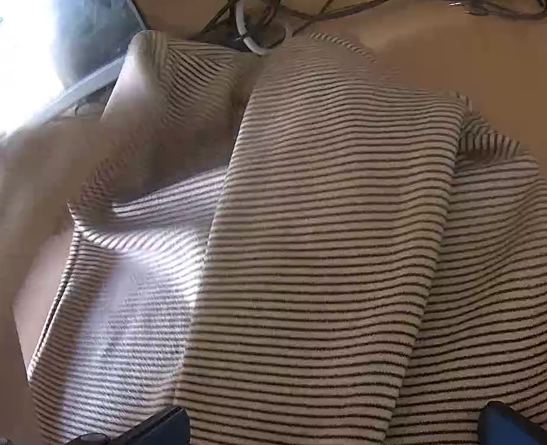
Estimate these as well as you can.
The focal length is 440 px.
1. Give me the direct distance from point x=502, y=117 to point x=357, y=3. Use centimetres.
about 28.1 centimetres
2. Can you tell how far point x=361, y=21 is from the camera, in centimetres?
about 43.8 centimetres
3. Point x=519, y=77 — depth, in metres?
about 0.267 metres
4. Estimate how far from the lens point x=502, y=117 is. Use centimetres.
about 24.5 centimetres
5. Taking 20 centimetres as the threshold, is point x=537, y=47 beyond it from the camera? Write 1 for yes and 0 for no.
1
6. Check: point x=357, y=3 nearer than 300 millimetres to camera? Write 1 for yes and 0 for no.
0
